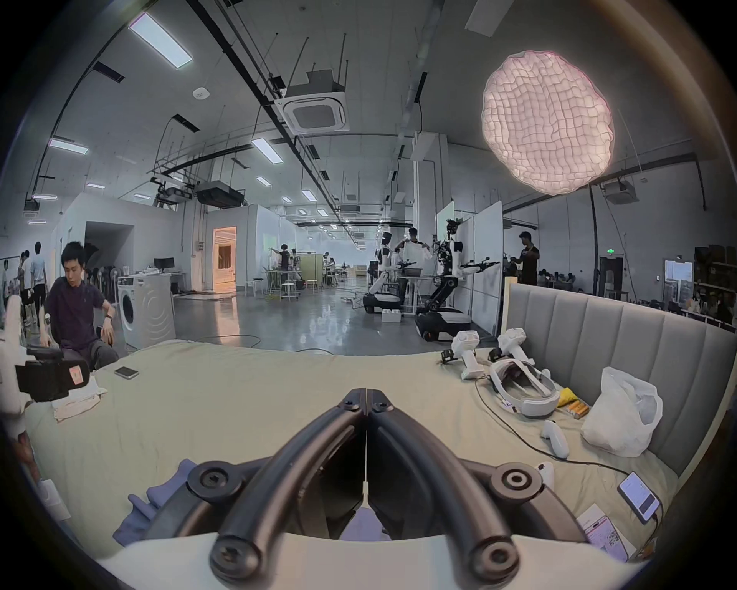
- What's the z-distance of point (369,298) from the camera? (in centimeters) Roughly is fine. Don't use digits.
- Four hundred eleven centimetres.
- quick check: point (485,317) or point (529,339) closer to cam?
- Point (529,339).
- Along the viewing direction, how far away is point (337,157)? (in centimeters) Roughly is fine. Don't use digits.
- Six hundred ten centimetres.
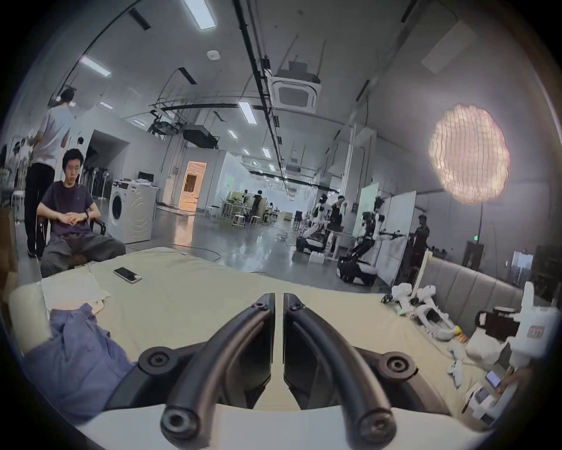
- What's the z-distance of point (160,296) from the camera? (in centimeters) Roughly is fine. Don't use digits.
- Forty-nine centimetres.
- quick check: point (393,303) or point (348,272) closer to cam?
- Point (393,303).
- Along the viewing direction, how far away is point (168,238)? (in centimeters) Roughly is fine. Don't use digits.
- Two hundred fifty-six centimetres.
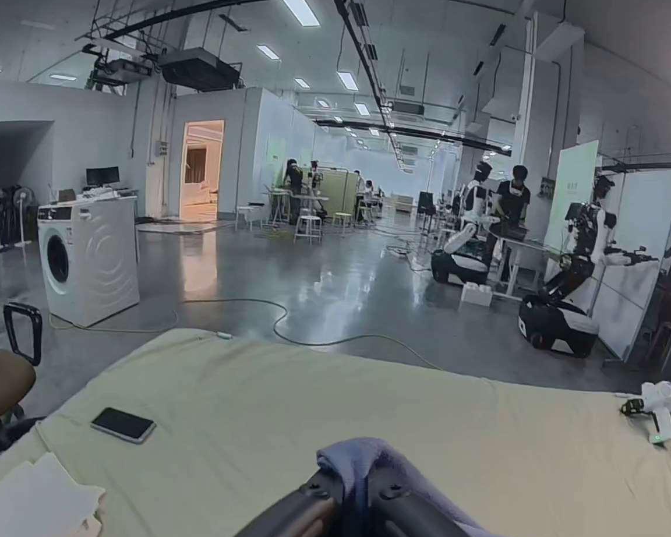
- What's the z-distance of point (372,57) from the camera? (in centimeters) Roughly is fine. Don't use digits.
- Six hundred sixteen centimetres.
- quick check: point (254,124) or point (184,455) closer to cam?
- Point (184,455).
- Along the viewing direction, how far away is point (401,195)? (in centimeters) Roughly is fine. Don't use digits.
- Six hundred forty centimetres.
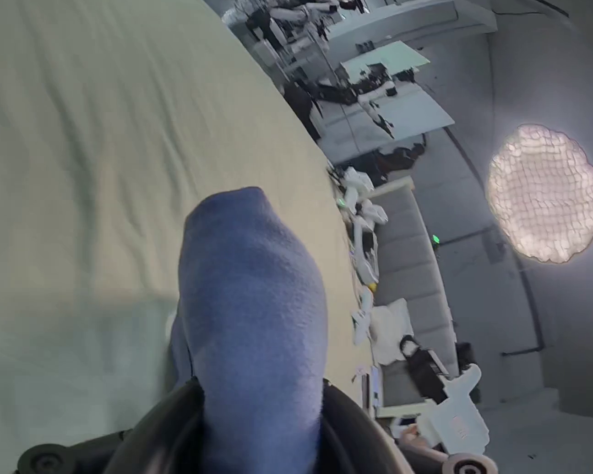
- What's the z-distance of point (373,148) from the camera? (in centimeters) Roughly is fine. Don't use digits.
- Two hundred eighty-eight centimetres.
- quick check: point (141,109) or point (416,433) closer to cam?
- Point (141,109).
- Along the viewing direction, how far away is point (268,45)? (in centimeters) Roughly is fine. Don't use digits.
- Two hundred seventy-six centimetres.
